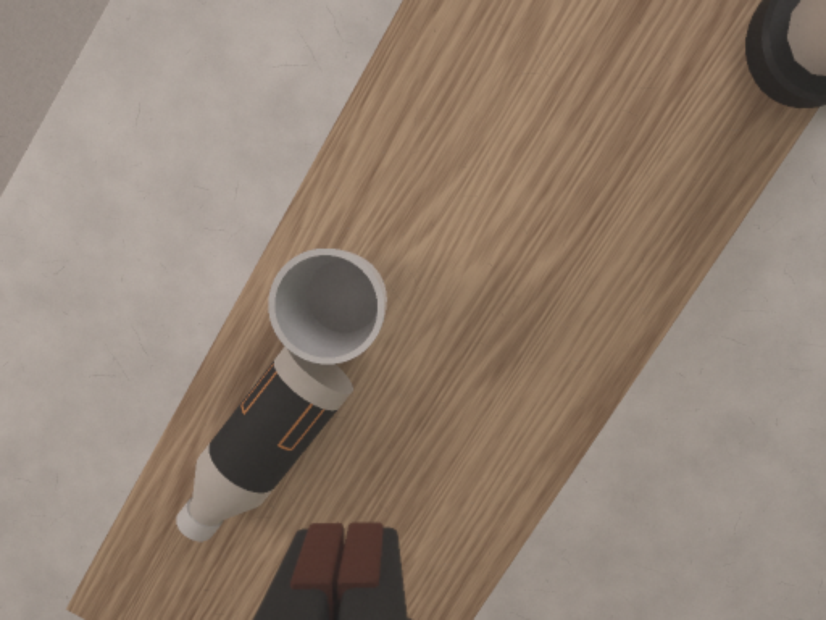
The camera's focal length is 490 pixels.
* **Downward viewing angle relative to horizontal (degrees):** 83
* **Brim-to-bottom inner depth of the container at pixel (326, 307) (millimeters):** 69
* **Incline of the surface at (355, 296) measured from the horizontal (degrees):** 0
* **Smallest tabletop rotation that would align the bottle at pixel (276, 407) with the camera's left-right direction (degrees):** 51
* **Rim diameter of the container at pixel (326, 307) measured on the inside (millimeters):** 63
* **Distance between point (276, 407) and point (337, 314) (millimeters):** 83
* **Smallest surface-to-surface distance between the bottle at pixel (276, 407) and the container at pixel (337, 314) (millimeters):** 11
